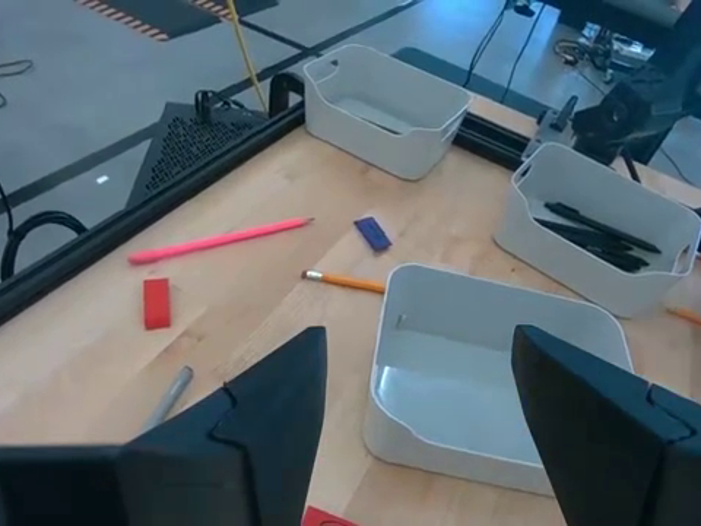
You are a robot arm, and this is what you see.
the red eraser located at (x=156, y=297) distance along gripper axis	10.9 inches
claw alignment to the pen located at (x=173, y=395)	6.6 inches to the left and 6.2 inches down
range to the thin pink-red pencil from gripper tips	15.6 inches
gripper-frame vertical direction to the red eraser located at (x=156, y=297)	down
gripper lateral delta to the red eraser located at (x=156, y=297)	8.0 inches to the left
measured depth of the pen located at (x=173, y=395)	14.0 inches
